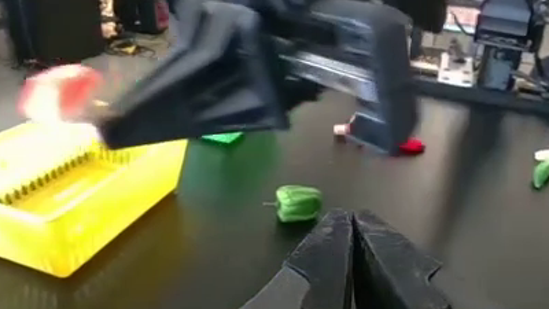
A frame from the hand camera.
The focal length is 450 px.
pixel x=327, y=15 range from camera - 16.8 cm.
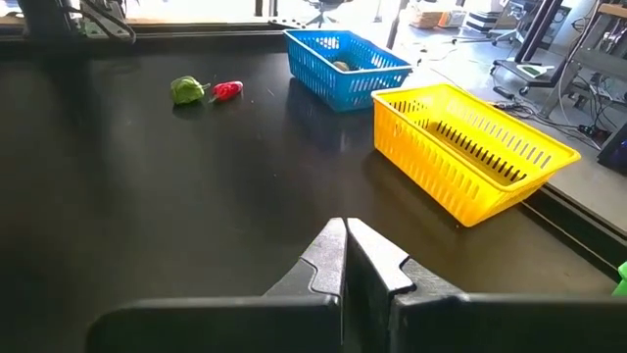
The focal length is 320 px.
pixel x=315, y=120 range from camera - 37.5 cm.
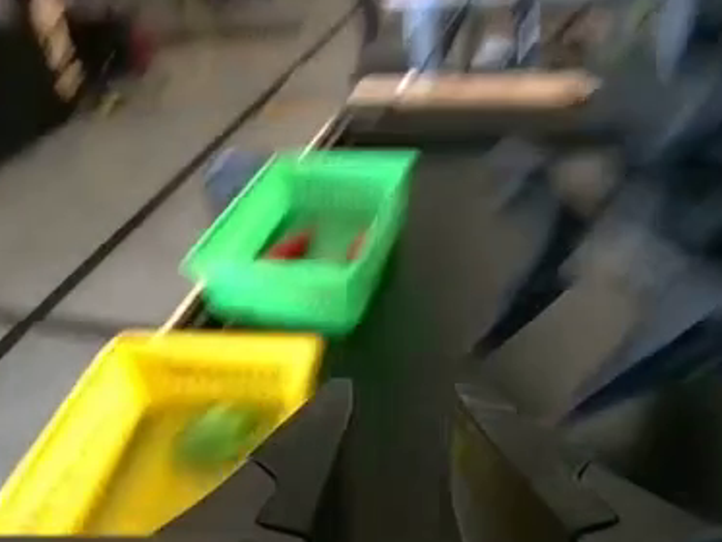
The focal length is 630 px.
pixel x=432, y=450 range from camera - 31.4 cm.
